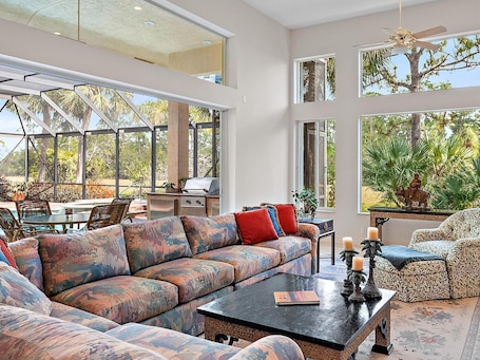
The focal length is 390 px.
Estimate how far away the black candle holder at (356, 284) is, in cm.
260.4
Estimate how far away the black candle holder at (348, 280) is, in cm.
271.8
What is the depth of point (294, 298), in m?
2.598
